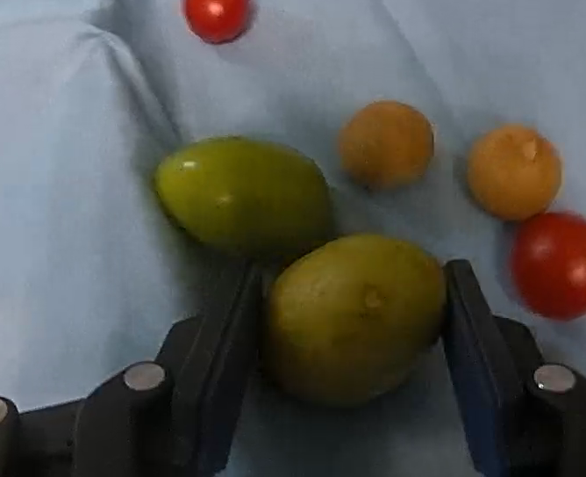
Where in the image can you see a green fruit?
=> 354,331
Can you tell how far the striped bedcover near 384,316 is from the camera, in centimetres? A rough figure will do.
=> can't see any striped bedcover
Find the distance between the point at 560,269 and the camera. Answer in centimetres. A rough figure will do.
=> ~12 centimetres
Locate a red tomato with one point.
=> 562,266
Distance between the point at 383,195 and the point at 555,220 please
Answer in centimetres. A rough figure will do.
=> ~5 centimetres
